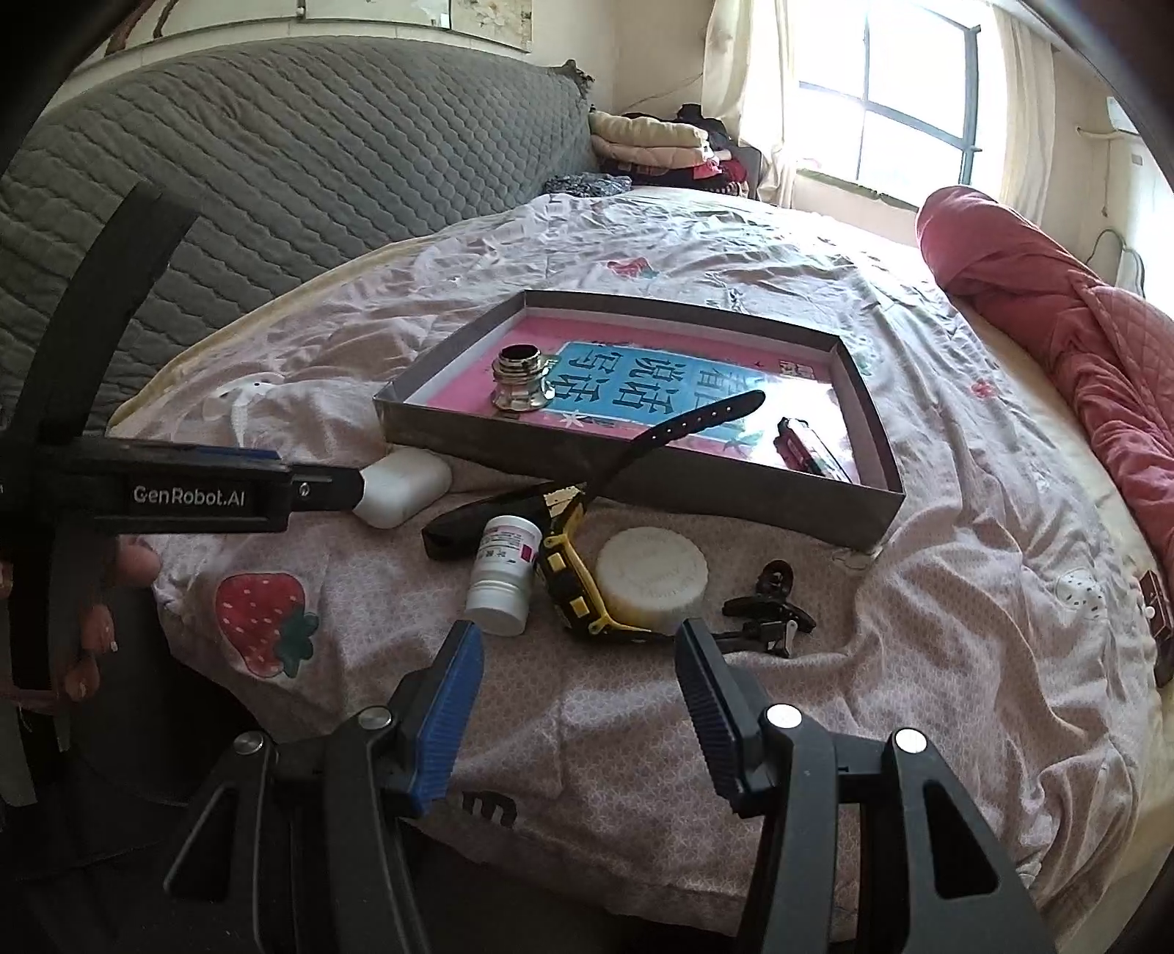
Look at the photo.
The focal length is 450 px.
<question>I'd like to know which is nearer the camera: the white round lid located at <652, 579> or the yellow-black watch located at <579, 587>.</question>
<answer>the yellow-black watch</answer>
<question>Report the point-to-point distance between the yellow-black watch located at <579, 587> and the white earbud case located at <403, 478>. I need it in inches.</question>
<answer>roughly 4.8 in</answer>
<question>What's the length of the vector from the white round lid located at <652, 579> to the shallow grey box located at <759, 500>? I need it in inches.</question>
<answer>roughly 2.7 in</answer>
<question>Please check if the white pill bottle located at <503, 573>'s width goes beyond 0.46 in. Reply YES or NO.</question>
<answer>YES</answer>
<question>Distance from camera: which is greater, the black clip located at <767, 605> or the white earbud case located at <403, 478>?</question>
<answer>the white earbud case</answer>
<question>farther from camera: the white pill bottle located at <503, 573> or the shallow grey box located at <759, 500>?</question>
<answer>the shallow grey box</answer>
<question>How much does the white pill bottle located at <503, 573> measure along its longest side? I need it in inches.</question>
<answer>roughly 2.0 in</answer>
